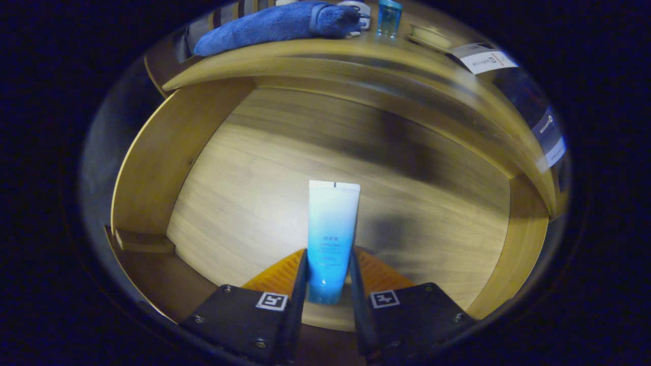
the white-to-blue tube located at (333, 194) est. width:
3.5 cm
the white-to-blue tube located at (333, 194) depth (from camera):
12.0 cm
